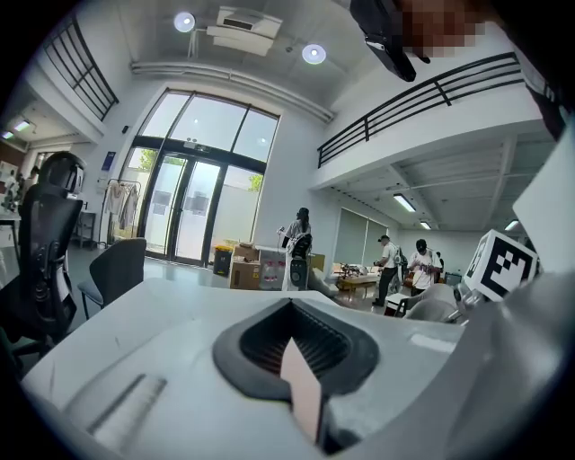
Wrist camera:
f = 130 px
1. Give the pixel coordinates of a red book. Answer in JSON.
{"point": null}
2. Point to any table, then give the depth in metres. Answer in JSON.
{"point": [358, 281], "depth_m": 3.5}
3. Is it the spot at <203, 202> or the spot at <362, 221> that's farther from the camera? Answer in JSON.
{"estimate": "spot at <362, 221>"}
